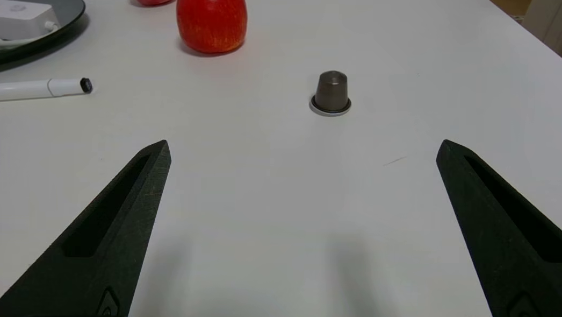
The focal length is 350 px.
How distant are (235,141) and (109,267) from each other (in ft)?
0.647

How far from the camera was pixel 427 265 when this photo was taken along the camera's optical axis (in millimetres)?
187

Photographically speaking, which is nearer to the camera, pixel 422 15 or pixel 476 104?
pixel 476 104

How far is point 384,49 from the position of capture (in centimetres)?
38.6

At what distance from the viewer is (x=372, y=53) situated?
1.254 ft

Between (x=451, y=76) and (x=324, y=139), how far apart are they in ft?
0.523

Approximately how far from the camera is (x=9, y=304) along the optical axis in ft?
0.209

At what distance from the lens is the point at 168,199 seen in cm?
22.7

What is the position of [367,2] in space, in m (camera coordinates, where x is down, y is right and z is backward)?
(-0.216, 0.120, -0.496)

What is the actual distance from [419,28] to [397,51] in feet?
0.231

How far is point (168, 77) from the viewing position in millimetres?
353

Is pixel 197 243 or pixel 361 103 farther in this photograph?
pixel 361 103

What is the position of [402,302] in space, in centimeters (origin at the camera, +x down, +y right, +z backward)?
(7.1, 6.0, -17.2)

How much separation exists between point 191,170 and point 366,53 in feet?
0.785

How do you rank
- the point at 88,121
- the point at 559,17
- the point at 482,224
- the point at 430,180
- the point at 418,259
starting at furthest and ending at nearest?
the point at 559,17
the point at 88,121
the point at 430,180
the point at 418,259
the point at 482,224

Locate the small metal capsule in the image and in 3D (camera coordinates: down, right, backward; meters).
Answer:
(331, 93), at (-0.052, 0.041, -0.287)

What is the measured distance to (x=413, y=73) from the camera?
345 millimetres

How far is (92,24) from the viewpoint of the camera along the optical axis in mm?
469
